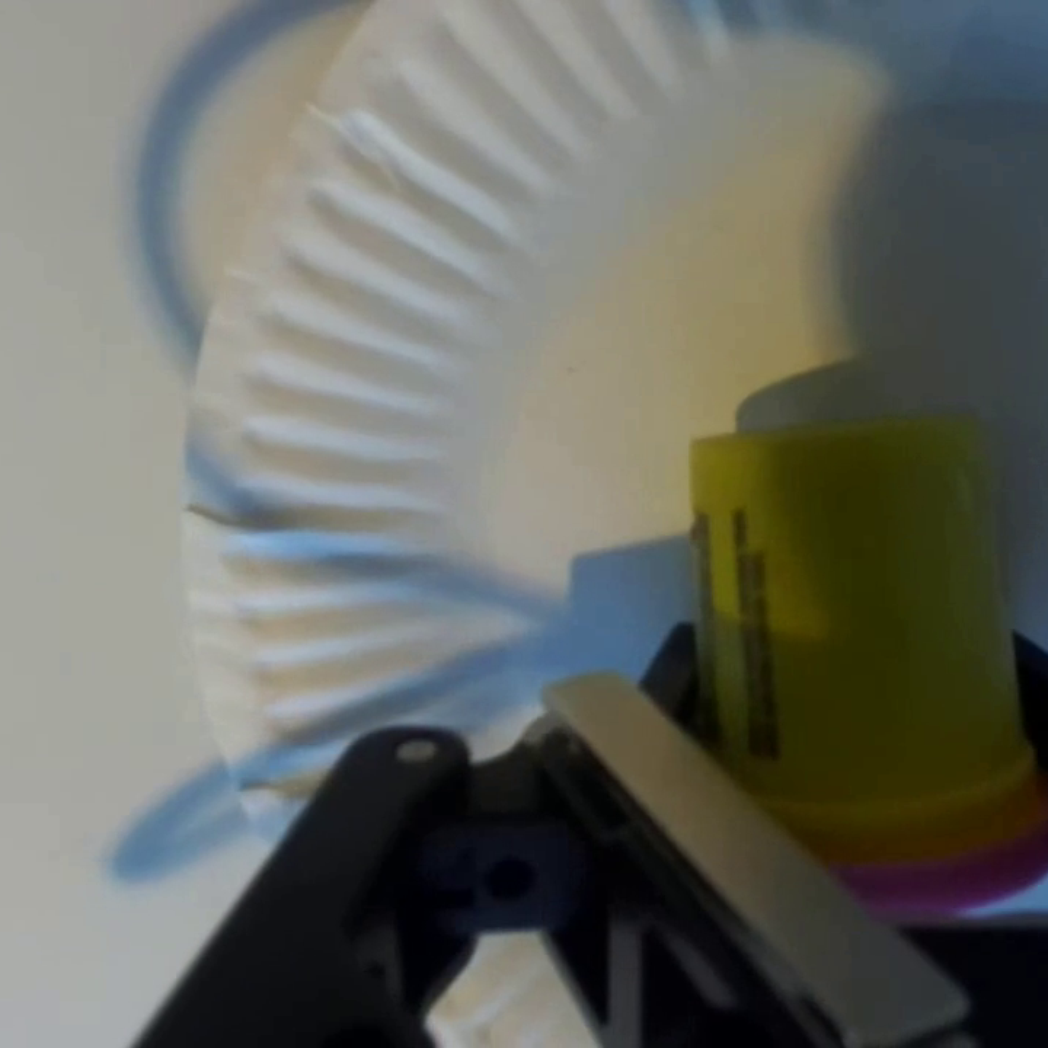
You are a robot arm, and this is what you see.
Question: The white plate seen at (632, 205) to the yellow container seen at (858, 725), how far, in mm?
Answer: 74

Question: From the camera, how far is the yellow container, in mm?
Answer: 123

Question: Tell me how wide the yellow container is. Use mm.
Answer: 37

